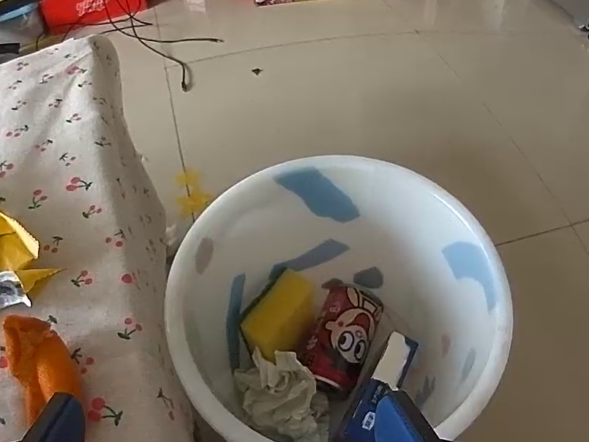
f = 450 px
How far should the jaws open to grab the red can? Tell me briefly.
The red can: about 0.047 m.

Can you measure the red can @ column 336, row 350 to the white bin @ column 364, row 222? Tell me briefly.
Roughly 0.103 m.

From this vantage point, how far off is the white bin? Tell me briefly.
0.302 m, roughly.

